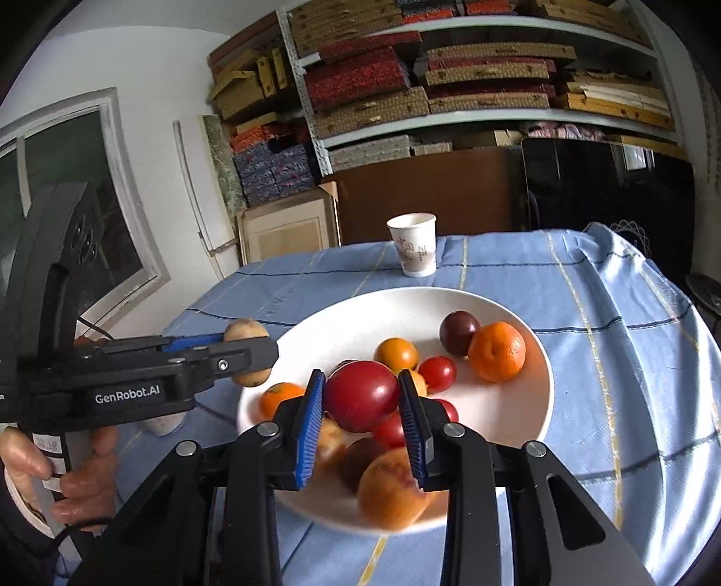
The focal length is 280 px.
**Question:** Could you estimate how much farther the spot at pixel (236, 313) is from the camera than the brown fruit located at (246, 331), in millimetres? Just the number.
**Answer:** 302

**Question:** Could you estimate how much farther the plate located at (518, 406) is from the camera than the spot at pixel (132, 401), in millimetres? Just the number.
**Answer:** 104

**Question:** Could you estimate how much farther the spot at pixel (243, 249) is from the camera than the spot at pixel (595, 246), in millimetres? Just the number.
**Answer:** 1159

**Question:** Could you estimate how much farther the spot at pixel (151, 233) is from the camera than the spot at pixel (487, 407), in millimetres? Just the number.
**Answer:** 863

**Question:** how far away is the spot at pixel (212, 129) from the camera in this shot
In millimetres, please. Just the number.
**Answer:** 1230

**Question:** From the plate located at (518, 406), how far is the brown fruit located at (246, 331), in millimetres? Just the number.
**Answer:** 194

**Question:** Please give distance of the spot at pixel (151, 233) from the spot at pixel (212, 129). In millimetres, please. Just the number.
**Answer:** 737

